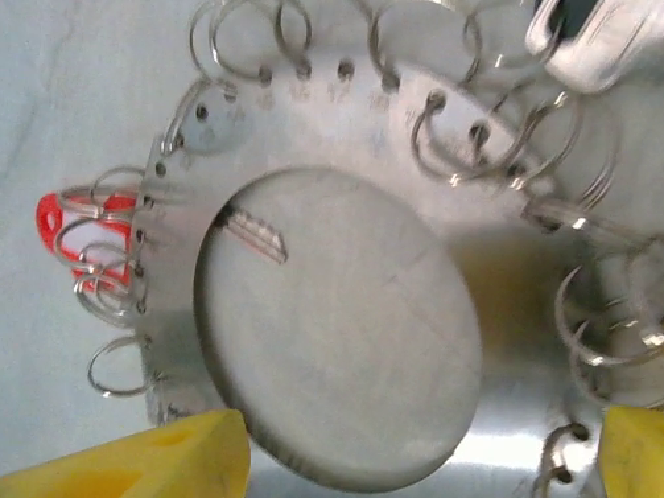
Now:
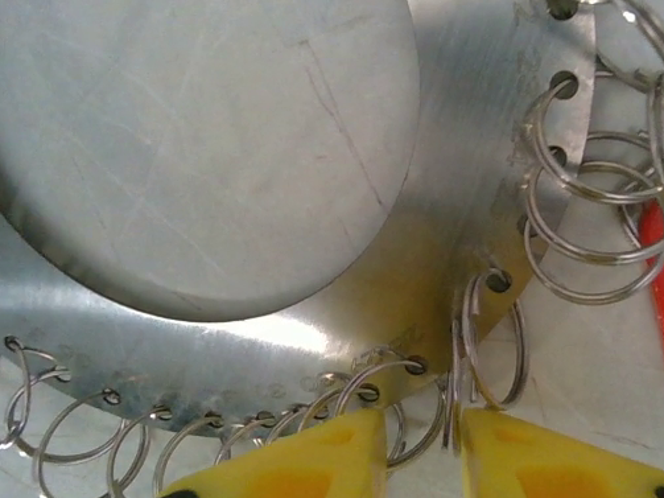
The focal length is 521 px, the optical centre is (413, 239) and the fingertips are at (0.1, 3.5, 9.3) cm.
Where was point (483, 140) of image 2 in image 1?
[526, 313]
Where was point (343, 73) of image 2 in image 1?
[423, 291]
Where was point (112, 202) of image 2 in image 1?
[309, 411]
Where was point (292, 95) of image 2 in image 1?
[396, 313]
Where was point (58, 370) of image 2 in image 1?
out of view
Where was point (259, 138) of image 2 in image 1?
[383, 346]
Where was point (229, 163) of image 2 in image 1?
[370, 368]
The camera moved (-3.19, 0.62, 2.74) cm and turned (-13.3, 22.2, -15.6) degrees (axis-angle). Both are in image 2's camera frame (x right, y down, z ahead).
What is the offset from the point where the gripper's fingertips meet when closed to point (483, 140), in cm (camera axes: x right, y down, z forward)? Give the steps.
Match in image 1: (526, 313)
Lens distortion: small
Corrected for the turn = (526, 313) rotated by (13.3, -22.2, 15.6) degrees = (316, 191)
Parallax in x = 316 - 483 = -167 px
Pixels from centre = 316 - 413 = -97 px
Depth = (focal length · move right - pixels from centre · move ahead) / parallax = (521 · (-3.19) - (-97) · 2.74) / (-167) = (-1661.99 - (-265.78)) / (-167) = -1396.21 / (-167) = 8.4 cm
Right of the camera = (x - centre x) · depth / focal length = (483 - 413) · 8.4 / 521 = 1.1 cm
Down from the camera = (y - centre y) · depth / focal length = (140 - 239) · 8.4 / 521 = -1.6 cm
Offset = (right, down, depth) - fingertips = (1.1, -1.6, 8.4) - (0.1, 3.5, 9.3) = (1.0, -5.1, -0.9) cm
Would closing now pinch that exact spot? no
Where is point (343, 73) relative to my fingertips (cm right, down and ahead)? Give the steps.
Match in image 1: (423, 291)
Lens distortion: small
Corrected for the turn = (423, 291) rotated by (13.3, -22.2, 15.6) degrees = (215, 140)
Parallax in x = 215 - 343 = -128 px
Pixels from centre = 215 - 413 = -198 px
Depth = (focal length · move right - pixels from centre · move ahead) / parallax = (521 · (-3.19) - (-198) · 2.74) / (-128) = (-1661.99 - (-542.52)) / (-128) = -1119.47 / (-128) = 8.7 cm
Right of the camera = (x - centre x) · depth / focal length = (343 - 413) · 8.7 / 521 = -1.2 cm
Down from the camera = (y - centre y) · depth / focal length = (73 - 239) · 8.7 / 521 = -2.8 cm
Offset = (right, down, depth) - fingertips = (-1.2, -2.8, 8.7) - (0.1, 3.5, 9.3) = (-1.3, -6.3, -0.6) cm
Would closing now pinch that exact spot? no
